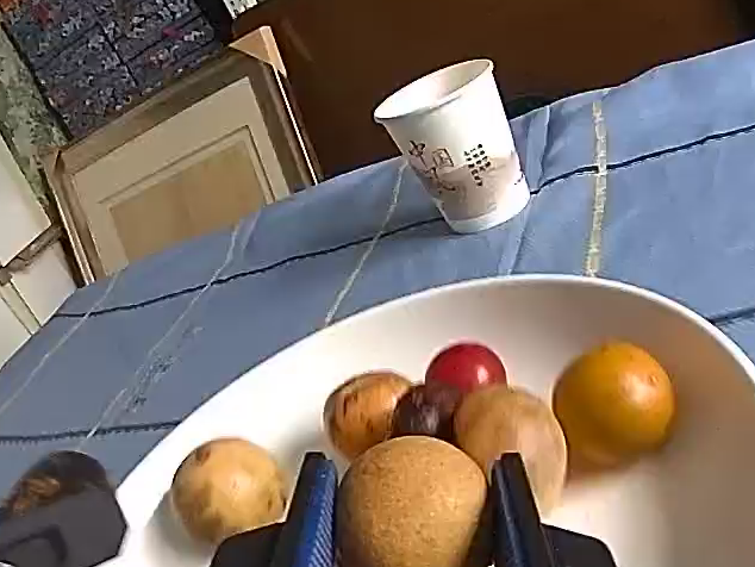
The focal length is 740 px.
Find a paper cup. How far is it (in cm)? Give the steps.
Position in the image: (460, 147)
Endpoints: (407, 166), (512, 134)
Size in pixels = sqrt((512 - 407)**2 + (166 - 134)**2) = 110 px
Real size ~ 6.2 cm
Distance = focal length * real size / size in pixels = 740 * 6.2 / 110 = 41.7 cm
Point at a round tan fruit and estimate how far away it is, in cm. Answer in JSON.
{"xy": [412, 522], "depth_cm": 11.3}
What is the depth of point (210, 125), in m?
1.345
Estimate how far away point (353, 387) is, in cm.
26.9
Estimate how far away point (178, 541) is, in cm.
28.0
